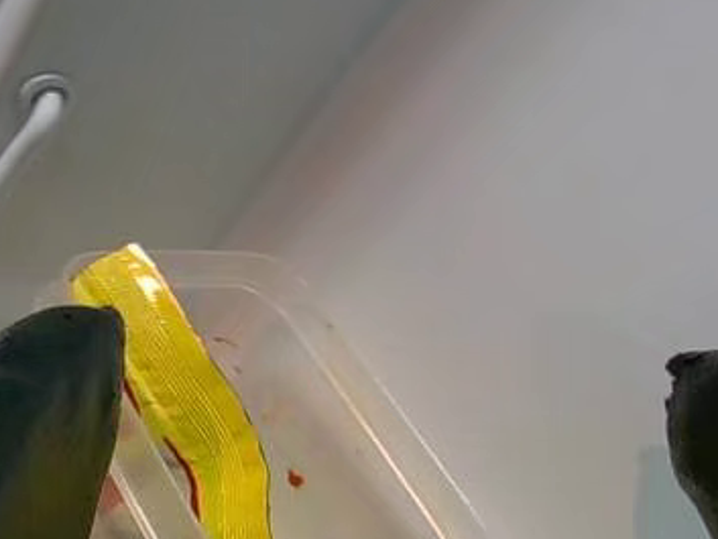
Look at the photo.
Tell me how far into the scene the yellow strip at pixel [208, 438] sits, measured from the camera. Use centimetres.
12.2
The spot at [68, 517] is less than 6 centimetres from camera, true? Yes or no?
No.
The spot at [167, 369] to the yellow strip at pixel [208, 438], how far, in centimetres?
1.2
